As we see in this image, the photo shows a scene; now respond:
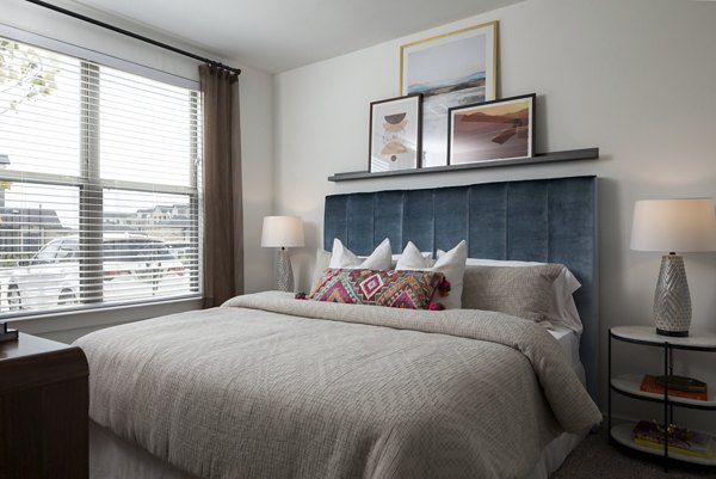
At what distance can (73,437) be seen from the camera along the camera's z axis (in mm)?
676

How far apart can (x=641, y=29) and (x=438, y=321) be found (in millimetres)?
2058

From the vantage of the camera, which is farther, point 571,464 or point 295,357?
point 571,464

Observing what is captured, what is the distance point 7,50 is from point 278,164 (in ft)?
6.97

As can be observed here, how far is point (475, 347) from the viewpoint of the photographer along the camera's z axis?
1.80 meters

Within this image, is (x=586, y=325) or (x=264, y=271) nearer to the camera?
(x=586, y=325)

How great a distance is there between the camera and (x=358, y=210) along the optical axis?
3688mm

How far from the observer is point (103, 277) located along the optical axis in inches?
126

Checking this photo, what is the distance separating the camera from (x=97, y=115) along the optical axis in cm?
319

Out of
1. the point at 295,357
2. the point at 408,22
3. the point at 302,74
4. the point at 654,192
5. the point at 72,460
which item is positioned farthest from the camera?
the point at 302,74

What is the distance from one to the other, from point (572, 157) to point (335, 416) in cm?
226

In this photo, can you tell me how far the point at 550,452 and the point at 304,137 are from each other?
10.1 ft

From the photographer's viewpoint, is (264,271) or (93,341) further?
(264,271)

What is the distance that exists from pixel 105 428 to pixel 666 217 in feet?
8.69

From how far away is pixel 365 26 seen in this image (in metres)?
3.41

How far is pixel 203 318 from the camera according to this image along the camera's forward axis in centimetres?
249

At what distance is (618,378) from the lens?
254cm

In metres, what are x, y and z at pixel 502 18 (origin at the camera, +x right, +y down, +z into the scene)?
(0.95, -1.45, 3.15)

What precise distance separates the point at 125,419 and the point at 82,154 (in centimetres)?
208

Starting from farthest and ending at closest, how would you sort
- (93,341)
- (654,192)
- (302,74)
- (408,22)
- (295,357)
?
(302,74) > (408,22) > (654,192) > (93,341) > (295,357)

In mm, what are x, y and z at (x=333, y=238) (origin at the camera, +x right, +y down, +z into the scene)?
(-196, -10, 3848)

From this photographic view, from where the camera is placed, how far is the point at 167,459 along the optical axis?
61.6 inches

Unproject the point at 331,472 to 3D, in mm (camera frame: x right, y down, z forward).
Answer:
(-68, 592, 1222)
